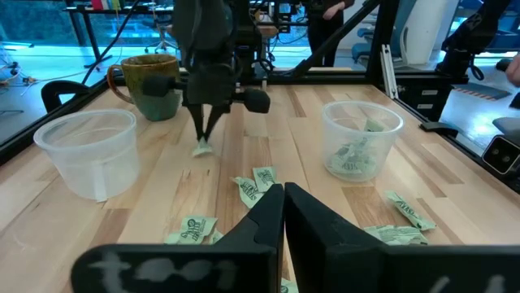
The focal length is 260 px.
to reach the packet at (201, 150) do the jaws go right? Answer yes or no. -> no
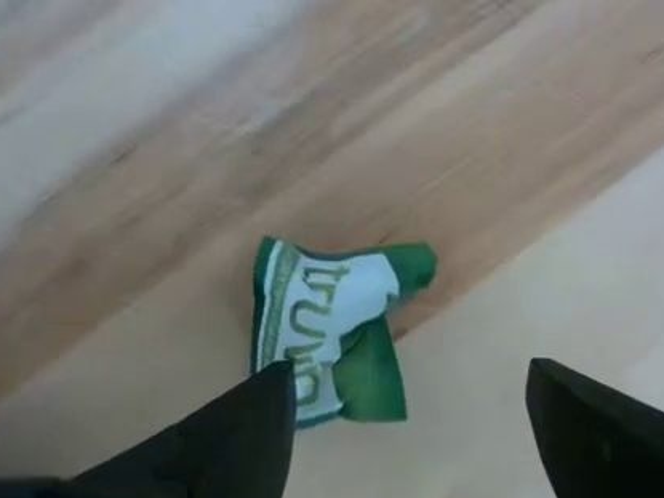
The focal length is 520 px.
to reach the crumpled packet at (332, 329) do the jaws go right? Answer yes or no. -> no
